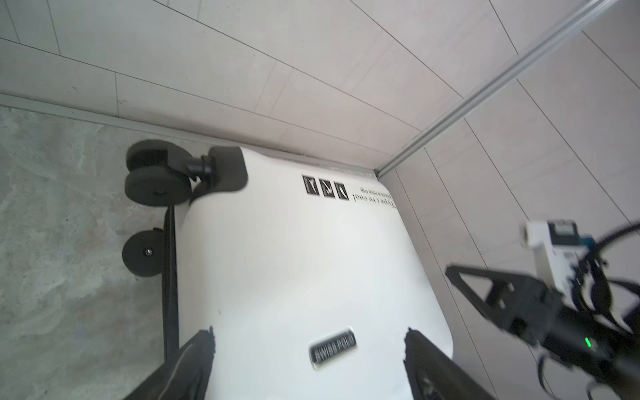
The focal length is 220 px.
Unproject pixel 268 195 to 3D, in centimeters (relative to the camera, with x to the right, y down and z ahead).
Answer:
(-4.4, -1.6, 23.6)

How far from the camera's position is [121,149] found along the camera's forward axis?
382mm

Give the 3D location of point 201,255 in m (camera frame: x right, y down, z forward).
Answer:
(-0.087, 0.033, 0.181)

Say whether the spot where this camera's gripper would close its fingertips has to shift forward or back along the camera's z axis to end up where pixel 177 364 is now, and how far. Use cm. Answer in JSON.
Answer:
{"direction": "back", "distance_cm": 2.4}

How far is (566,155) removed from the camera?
52.6 centimetres

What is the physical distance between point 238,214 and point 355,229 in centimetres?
15.5

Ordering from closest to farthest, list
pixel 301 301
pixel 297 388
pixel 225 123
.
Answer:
pixel 297 388 < pixel 301 301 < pixel 225 123

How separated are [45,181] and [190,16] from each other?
298 millimetres

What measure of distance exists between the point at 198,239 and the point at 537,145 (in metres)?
0.785

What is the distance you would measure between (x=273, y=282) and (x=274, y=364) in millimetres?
57

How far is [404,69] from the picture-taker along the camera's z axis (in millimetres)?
511

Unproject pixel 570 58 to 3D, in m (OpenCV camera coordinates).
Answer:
(0.609, -0.335, 0.525)

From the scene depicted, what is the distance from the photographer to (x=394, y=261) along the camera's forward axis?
0.315 meters

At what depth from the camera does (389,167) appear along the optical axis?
0.856m

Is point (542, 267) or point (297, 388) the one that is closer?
point (297, 388)

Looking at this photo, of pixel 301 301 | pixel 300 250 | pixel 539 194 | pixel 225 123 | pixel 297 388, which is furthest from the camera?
pixel 539 194

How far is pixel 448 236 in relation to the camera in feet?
2.339

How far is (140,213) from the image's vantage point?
1.175 feet

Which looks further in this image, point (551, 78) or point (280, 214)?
point (551, 78)

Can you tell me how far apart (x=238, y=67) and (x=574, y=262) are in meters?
0.554

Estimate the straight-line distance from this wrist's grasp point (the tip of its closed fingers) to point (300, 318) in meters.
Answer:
0.110

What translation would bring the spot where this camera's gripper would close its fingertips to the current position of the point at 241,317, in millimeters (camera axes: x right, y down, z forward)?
(-51, 24, 77)

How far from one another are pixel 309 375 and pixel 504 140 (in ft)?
2.456

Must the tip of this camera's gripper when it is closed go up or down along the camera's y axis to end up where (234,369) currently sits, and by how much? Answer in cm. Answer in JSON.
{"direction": "down", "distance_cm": 5.1}

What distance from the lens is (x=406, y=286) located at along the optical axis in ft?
0.999

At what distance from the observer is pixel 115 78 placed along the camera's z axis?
0.367m
